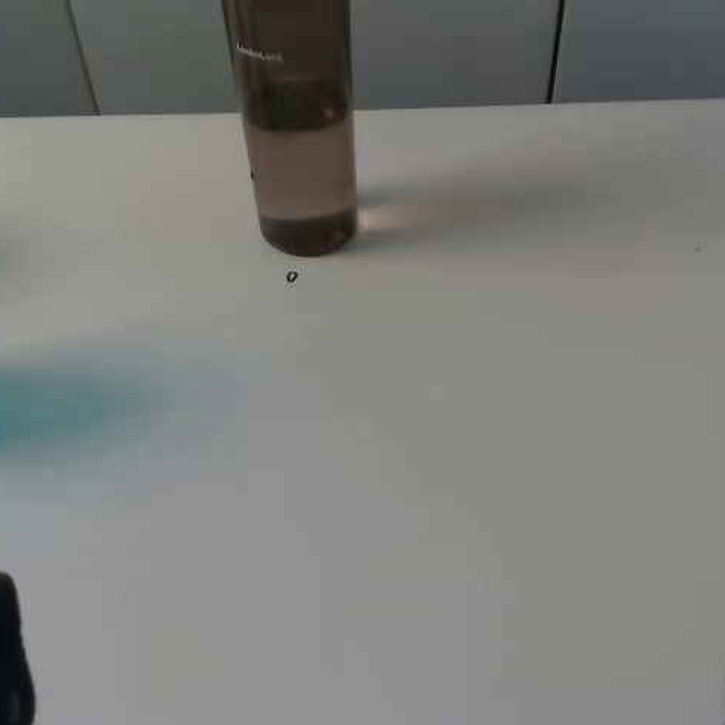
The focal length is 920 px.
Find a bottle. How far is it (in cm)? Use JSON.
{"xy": [301, 136], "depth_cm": 46.3}
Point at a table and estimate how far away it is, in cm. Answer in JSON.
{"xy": [541, 455], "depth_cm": 40.8}
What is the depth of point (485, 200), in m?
0.544
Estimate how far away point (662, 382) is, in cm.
43.8
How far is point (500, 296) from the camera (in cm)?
48.6
